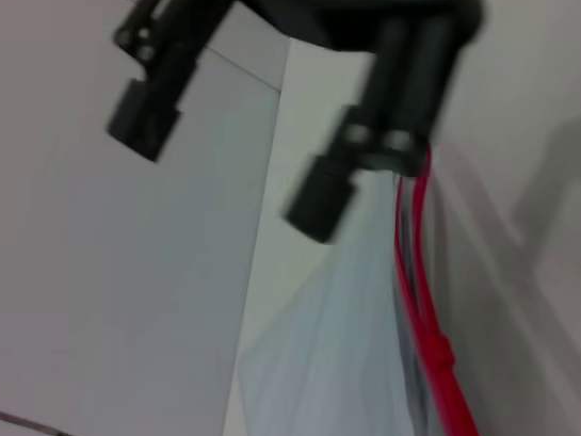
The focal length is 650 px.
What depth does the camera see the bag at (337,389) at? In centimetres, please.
Approx. 33.7 cm.
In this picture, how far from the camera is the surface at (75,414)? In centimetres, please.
Approx. 36.4 cm.
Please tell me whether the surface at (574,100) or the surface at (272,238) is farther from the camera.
The surface at (272,238).
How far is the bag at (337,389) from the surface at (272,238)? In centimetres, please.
Approx. 16.7 cm.
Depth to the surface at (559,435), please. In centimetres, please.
Approx. 22.4 cm.
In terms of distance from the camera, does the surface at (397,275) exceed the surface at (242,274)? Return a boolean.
False
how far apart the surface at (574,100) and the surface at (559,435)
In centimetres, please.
Approx. 14.7 cm.
